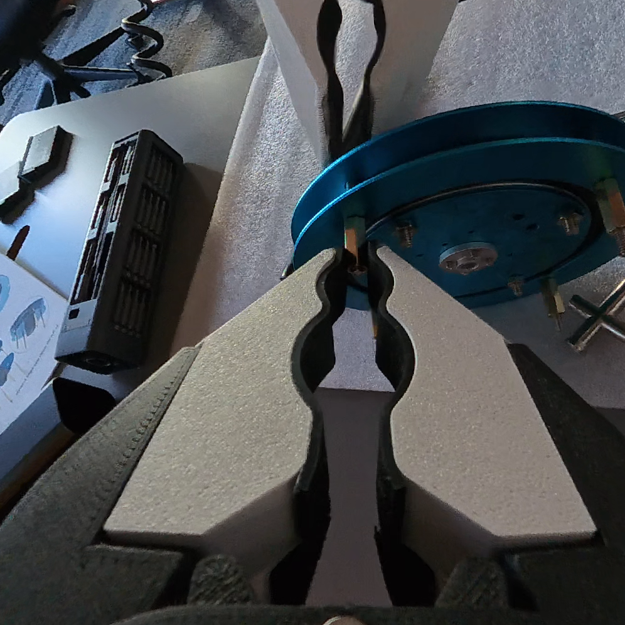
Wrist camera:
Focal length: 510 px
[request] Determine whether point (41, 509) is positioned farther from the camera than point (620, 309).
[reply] no
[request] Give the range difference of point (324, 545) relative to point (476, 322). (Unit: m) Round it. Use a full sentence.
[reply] Measured from the camera, point (324, 545) sits behind point (476, 322) by 0.13 meters.
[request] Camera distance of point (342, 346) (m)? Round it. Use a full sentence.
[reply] Seen from the camera, point (342, 346) lies at a depth of 0.26 meters.
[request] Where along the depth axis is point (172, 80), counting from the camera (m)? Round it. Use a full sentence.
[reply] The depth of point (172, 80) is 0.46 meters.
